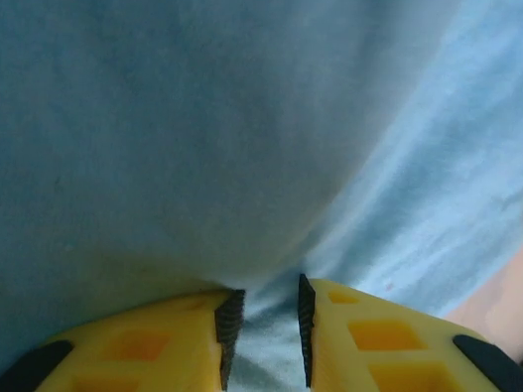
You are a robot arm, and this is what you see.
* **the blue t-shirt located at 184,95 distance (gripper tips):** 56 millimeters.
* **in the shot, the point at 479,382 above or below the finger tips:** Below.
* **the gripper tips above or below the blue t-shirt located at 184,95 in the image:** Below.
